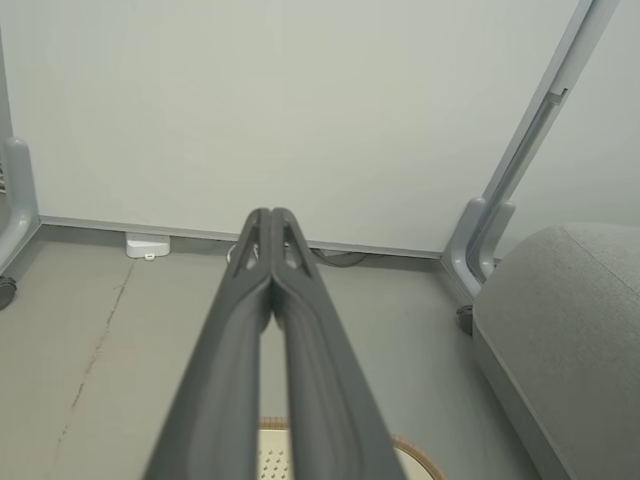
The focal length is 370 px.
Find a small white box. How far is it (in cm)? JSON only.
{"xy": [147, 245], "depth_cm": 82.8}
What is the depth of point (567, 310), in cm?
49.8
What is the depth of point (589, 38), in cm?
68.4
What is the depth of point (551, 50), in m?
0.691
